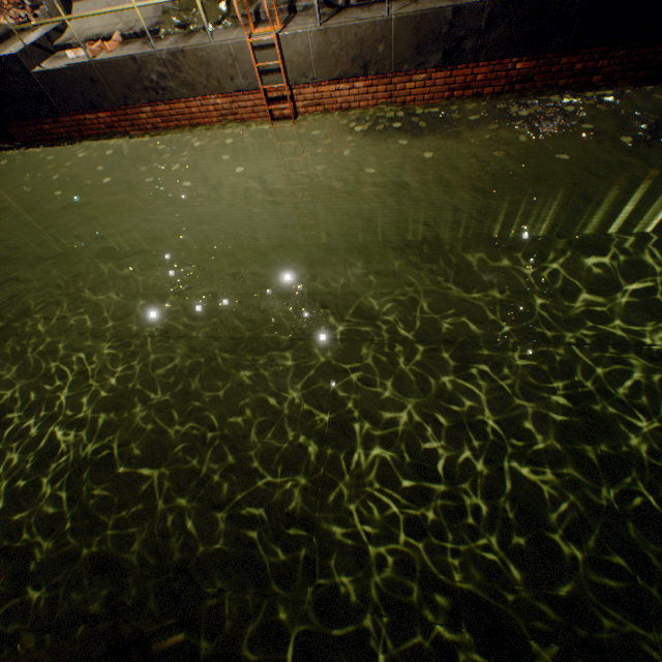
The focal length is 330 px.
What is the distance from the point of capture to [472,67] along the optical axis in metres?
5.19

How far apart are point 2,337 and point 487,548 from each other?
44.1 feet

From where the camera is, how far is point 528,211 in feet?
23.6

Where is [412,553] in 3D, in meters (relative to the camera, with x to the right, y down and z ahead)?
(1.39, 3.81, 5.66)

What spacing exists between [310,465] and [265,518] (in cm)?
126

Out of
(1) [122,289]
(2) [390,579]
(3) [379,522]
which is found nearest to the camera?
(2) [390,579]

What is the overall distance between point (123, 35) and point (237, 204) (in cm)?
335

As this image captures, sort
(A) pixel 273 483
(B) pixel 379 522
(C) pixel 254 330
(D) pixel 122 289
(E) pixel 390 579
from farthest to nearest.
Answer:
(D) pixel 122 289
(C) pixel 254 330
(A) pixel 273 483
(B) pixel 379 522
(E) pixel 390 579

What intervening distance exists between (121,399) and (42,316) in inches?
174

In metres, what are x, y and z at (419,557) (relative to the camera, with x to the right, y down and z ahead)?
(1.50, 3.84, 5.62)

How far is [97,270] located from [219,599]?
30.1 ft

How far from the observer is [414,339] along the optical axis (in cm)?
764

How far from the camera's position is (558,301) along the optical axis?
748 cm

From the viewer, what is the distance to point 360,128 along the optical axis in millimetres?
5531

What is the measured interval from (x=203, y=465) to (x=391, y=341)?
195 inches

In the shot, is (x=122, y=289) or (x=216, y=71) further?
(x=122, y=289)

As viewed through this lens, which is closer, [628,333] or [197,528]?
[197,528]

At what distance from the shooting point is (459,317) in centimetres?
773

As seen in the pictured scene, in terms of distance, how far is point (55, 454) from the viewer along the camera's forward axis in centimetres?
766

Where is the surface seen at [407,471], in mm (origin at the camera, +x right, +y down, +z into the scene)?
(1475, 2719, 6422)

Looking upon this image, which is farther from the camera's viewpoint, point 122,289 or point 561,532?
point 122,289

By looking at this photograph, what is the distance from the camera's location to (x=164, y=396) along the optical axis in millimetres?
8039

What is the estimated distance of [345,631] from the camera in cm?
506
